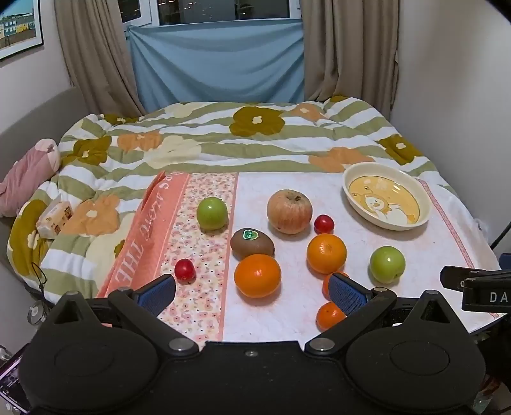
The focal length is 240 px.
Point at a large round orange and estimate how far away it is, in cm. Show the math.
Pixel: (257, 275)
Endpoints: (235, 283), (280, 268)
Apparent size = √((280 - 235)² + (283 - 268)²) = 47 px
Actual size ≈ 6.0 cm
Distance = focal length · actual size / apparent size = 240 · 6.0 / 47 = 30.6 cm
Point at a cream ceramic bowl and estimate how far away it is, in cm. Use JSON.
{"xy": [358, 172], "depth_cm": 48.0}
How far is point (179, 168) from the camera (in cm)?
88.4
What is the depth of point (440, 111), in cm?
85.5
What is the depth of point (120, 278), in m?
0.284
